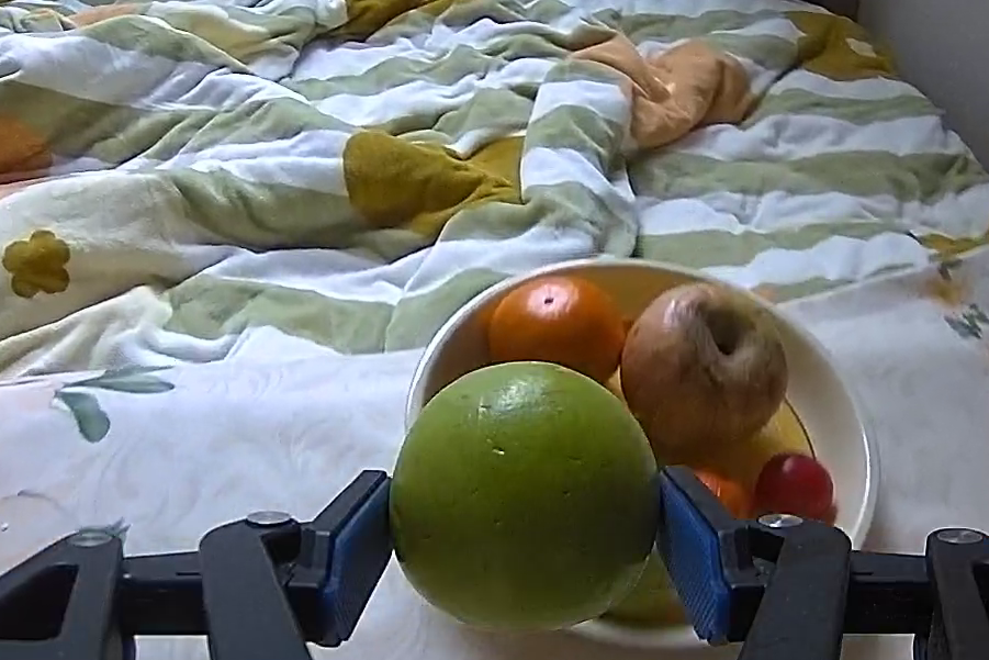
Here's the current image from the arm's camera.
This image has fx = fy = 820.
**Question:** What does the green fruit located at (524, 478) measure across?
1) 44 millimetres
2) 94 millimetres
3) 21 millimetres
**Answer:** 1

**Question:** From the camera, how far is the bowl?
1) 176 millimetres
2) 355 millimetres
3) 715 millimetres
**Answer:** 2

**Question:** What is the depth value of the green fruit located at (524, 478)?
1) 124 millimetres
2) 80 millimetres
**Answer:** 1

